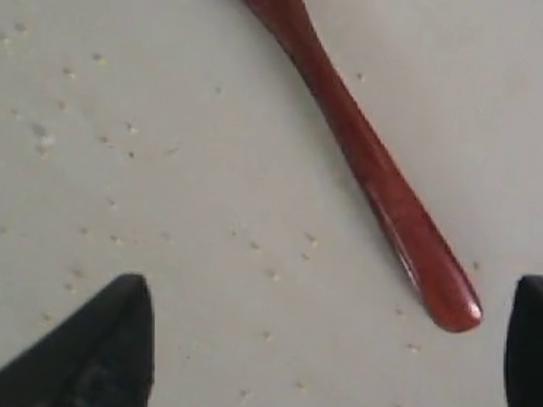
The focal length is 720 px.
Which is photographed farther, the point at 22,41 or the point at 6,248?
the point at 6,248

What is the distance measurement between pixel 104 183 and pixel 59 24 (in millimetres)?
44

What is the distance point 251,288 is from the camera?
213 mm

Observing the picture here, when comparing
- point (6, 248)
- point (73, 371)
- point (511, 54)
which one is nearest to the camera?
point (73, 371)

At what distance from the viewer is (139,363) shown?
11.2 cm

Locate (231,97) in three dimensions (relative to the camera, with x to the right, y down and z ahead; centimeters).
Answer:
(-1.1, -2.8, 19.2)

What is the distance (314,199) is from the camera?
20.2 centimetres

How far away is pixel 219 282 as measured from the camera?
21.2 cm

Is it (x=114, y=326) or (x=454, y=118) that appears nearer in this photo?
(x=114, y=326)

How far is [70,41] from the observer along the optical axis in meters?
0.188

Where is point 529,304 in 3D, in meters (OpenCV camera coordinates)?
(0.038, 0.015, 0.107)

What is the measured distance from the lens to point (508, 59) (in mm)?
186

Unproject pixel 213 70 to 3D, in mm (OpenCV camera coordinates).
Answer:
(-15, -35, 190)

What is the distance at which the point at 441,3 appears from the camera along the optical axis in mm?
181

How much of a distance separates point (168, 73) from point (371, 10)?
5.6 centimetres

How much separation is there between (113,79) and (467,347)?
12.9cm

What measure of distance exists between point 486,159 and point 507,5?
4.3 centimetres

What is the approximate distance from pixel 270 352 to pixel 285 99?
0.254 feet

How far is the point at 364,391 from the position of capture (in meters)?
0.225

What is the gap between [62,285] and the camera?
214 mm

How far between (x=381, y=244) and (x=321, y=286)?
0.071 ft

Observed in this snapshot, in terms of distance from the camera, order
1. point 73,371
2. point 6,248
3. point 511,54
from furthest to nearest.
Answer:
point 6,248
point 511,54
point 73,371
